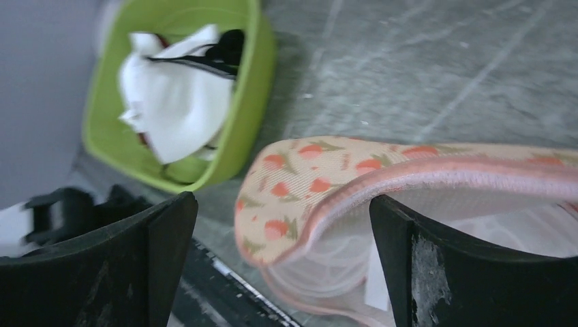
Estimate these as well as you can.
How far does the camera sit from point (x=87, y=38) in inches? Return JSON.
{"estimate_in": 24.3}
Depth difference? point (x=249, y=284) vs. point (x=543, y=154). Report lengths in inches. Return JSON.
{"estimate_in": 5.8}
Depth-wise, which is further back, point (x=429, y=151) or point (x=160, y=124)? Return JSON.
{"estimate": "point (x=160, y=124)"}
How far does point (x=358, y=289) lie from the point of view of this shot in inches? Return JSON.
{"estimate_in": 12.4}
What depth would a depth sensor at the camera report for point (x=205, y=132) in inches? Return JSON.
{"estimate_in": 15.7}
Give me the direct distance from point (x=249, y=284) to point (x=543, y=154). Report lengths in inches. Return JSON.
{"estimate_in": 13.7}
